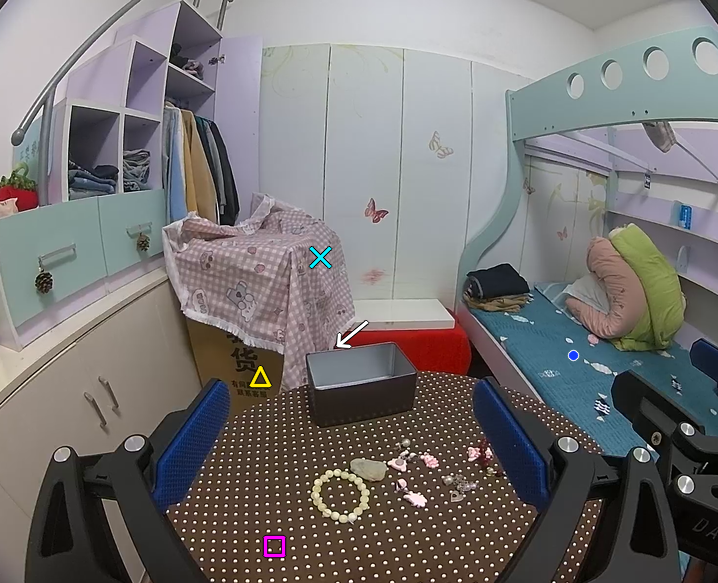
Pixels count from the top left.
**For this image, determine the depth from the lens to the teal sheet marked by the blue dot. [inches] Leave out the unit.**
41

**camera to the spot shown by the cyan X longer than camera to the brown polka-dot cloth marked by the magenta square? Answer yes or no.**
Yes

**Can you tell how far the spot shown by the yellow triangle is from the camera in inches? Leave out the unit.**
41

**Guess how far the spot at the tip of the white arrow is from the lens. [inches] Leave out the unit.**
56

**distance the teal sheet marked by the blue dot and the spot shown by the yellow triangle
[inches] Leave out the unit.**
50

